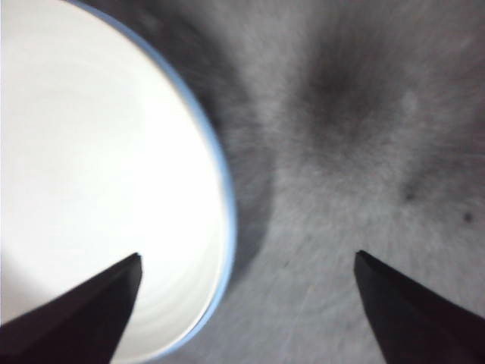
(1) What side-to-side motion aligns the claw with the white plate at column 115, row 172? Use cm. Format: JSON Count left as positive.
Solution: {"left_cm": 7.3}
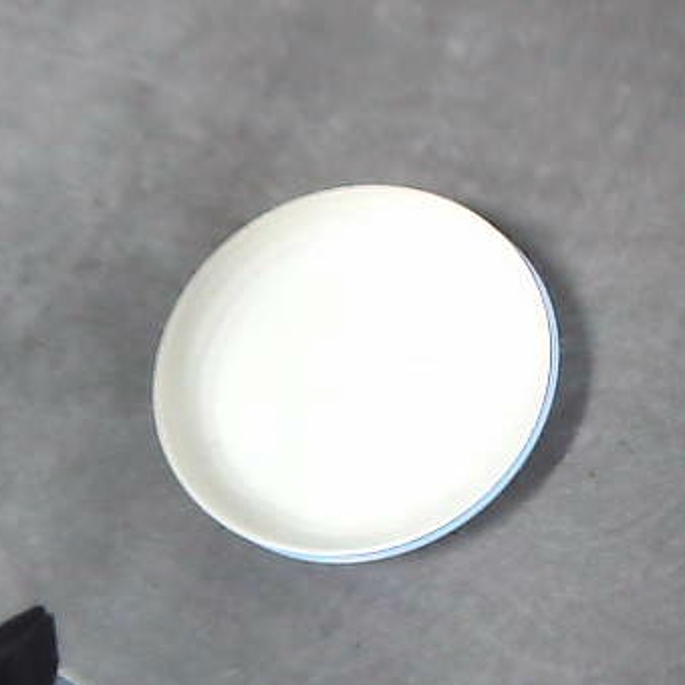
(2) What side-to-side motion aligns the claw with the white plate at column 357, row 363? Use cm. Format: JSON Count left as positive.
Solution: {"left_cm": 1.6}
